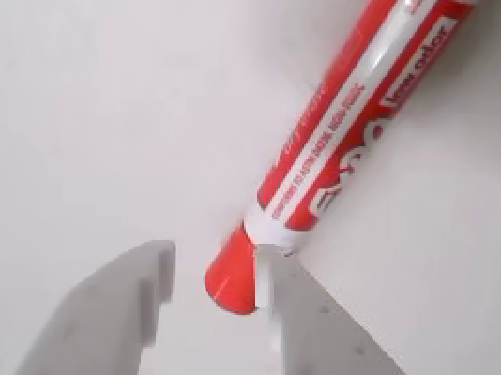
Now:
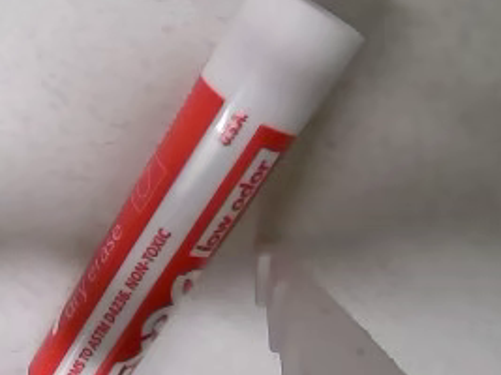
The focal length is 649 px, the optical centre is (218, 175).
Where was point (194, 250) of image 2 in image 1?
[382, 100]
